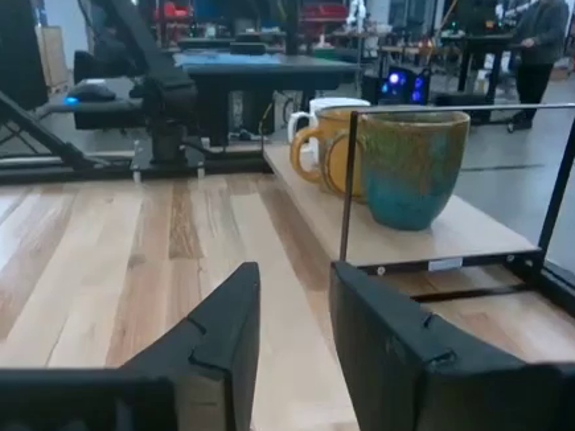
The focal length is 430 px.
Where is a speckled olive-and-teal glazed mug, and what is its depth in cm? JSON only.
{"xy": [414, 142], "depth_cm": 39.3}
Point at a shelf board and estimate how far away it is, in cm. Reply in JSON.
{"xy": [464, 234], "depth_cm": 43.8}
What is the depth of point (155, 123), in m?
0.72
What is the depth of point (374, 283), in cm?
8.9
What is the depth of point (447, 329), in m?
0.07
